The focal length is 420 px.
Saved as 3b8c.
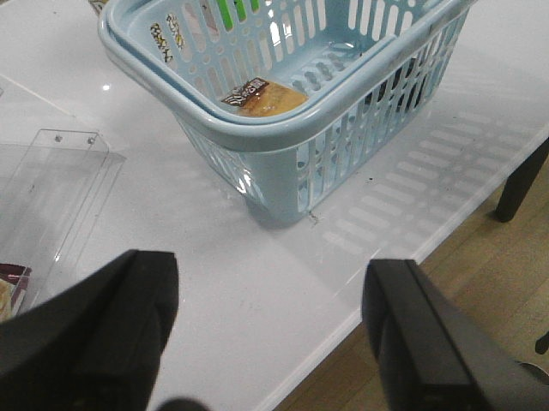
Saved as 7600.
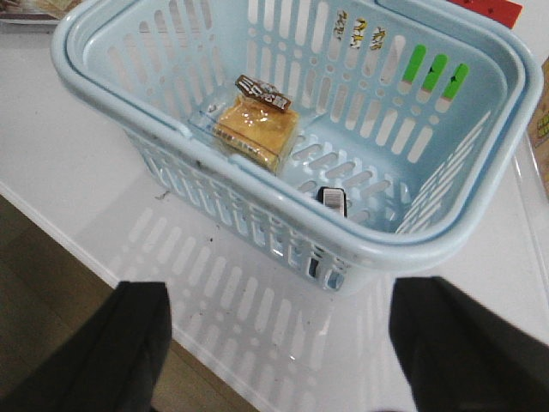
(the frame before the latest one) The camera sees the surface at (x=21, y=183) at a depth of 50.2 cm.
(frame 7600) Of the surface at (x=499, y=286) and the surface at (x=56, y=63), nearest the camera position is the surface at (x=56, y=63).
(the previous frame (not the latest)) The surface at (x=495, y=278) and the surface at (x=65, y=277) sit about 103.7 cm from each other.
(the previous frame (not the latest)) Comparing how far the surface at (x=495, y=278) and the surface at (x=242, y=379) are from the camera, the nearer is the surface at (x=242, y=379).
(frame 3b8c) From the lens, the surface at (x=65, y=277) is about 42.6 cm away.
